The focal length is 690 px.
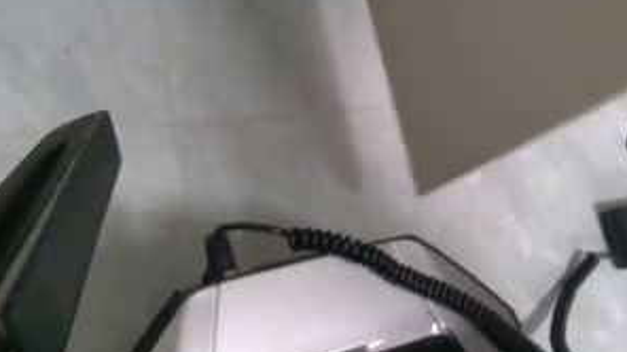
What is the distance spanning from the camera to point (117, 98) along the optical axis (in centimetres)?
85.8

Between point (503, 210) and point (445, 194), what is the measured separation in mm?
99

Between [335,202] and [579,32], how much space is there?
424mm

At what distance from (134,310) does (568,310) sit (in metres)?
0.61

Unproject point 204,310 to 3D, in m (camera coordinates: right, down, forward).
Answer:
(-0.091, 0.113, 0.584)

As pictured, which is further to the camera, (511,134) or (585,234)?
(585,234)

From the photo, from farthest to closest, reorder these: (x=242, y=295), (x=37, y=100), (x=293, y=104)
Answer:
(x=293, y=104)
(x=37, y=100)
(x=242, y=295)

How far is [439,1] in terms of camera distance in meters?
0.77

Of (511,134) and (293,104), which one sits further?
(293,104)

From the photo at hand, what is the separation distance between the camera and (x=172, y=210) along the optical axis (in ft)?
2.78

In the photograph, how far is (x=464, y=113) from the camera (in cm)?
75.2

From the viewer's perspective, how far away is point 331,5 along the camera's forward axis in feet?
3.35

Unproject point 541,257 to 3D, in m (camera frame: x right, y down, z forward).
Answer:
(0.340, 0.122, 1.029)

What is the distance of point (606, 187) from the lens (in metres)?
1.12

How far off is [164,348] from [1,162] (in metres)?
0.35

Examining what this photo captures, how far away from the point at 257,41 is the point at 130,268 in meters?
0.36

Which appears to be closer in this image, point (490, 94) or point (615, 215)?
point (490, 94)

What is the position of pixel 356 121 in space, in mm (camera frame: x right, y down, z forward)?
(62, -76, 984)

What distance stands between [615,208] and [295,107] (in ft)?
1.76

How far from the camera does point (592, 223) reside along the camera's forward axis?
1.08 m

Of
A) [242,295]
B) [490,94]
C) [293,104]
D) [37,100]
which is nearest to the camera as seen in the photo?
[242,295]

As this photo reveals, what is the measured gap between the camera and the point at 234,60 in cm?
94.0

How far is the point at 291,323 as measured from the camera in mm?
610
